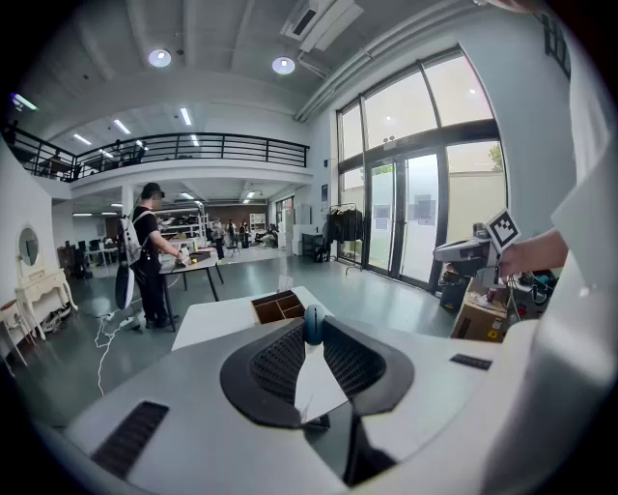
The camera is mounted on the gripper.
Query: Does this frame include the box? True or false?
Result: True.
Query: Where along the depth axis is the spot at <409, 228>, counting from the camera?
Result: 7.8 feet.
